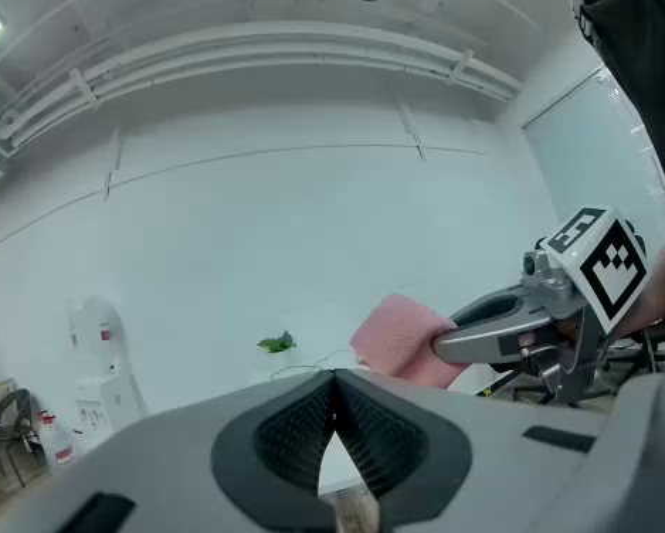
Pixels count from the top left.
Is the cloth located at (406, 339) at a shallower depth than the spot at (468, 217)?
yes
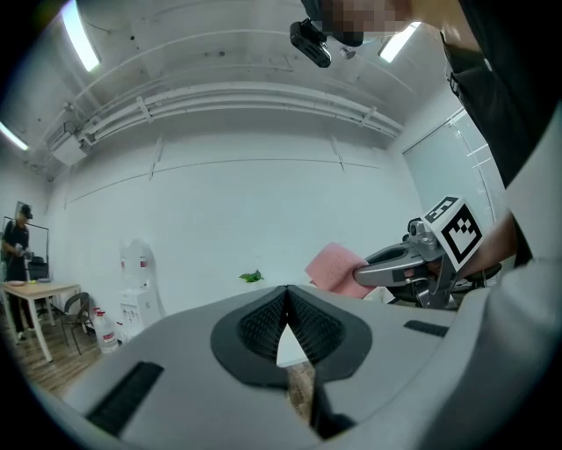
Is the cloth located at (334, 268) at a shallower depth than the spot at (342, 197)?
yes
